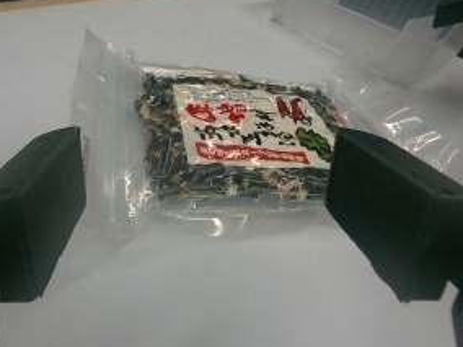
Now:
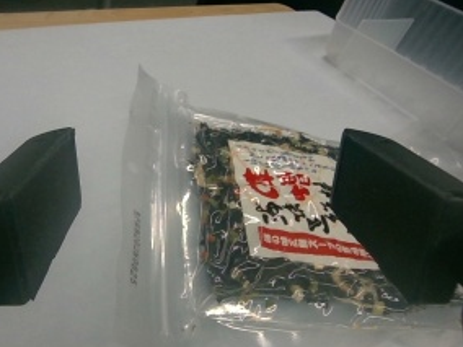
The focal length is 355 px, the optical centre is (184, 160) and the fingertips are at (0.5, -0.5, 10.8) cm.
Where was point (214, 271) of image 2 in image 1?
[155, 176]
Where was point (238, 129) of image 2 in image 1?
[182, 75]
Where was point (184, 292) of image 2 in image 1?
[131, 195]
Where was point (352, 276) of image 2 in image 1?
[280, 174]
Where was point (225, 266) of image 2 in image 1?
[167, 173]
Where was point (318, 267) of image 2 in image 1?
[249, 169]
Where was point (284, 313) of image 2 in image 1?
[218, 204]
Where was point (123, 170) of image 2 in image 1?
[72, 107]
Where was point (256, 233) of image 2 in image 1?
[194, 148]
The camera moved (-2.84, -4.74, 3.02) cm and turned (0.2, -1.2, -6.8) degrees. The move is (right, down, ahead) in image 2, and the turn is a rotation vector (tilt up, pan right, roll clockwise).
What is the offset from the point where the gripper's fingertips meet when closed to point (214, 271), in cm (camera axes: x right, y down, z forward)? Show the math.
Same point in image 1: (155, 176)
Lens distortion: small
Corrected for the turn = (155, 176) rotated by (-0.2, 1.2, 6.8) degrees = (161, 174)
Parallax in y = 174 − 271 = -97 px
Pixels from centre = 174 − 160 = 14 px
Depth = (focal length × move down − pixels from centre × move ahead) / parallax = (355 × (-4.74) − 14 × 3.02) / (-97) = (-1682.7 − 42.28) / (-97) = -1724.98 / (-97) = 17.8 cm
Right of the camera = (x − centre x) × depth / focal length = (214 − 184) × 17.8 / 355 = 1.5 cm
Down from the camera = (y − centre y) × depth / focal length = (271 − 160) × 17.8 / 355 = 5.6 cm
Offset = (right, down, depth) − fingertips = (1.5, 5.6, 17.8) − (0.5, -0.5, 10.8) = (1.0, 6.1, 7.0) cm
Would the fingertips close on that exact spot? no
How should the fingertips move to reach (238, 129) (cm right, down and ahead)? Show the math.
Same point in image 1: (182, 75)
Lens distortion: small
Corrected for the turn = (182, 75) rotated by (-0.2, 1.2, 6.8) degrees = (199, 77)
Parallax in y = 77 − 129 = -52 px
Pixels from centre = 77 − 160 = -83 px
Depth = (focal length × move down − pixels from centre × move ahead) / parallax = (355 × (-4.74) − (-83) × 3.02) / (-52) = (-1682.7 − (-250.66)) / (-52) = -1432.04 / (-52) = 27.5 cm
Right of the camera = (x − centre x) × depth / focal length = (238 − 184) × 27.5 / 355 = 4.2 cm
Down from the camera = (y − centre y) × depth / focal length = (129 − 160) × 27.5 / 355 = -2.4 cm
Offset = (right, down, depth) − fingertips = (4.2, -2.4, 27.5) − (0.5, -0.5, 10.8) = (3.7, -1.9, 16.7) cm
Would the fingertips close on that exact spot? no
